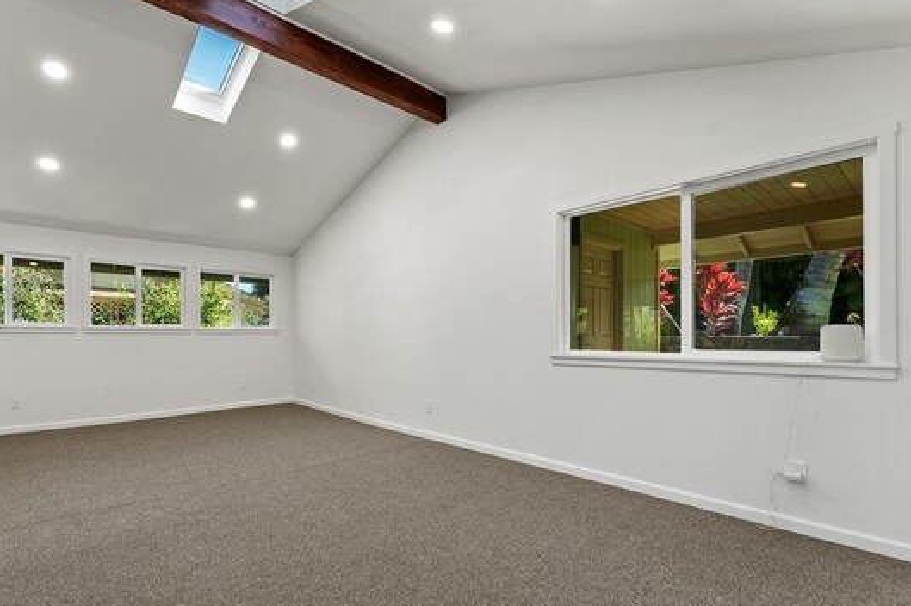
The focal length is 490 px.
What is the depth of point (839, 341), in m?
2.547
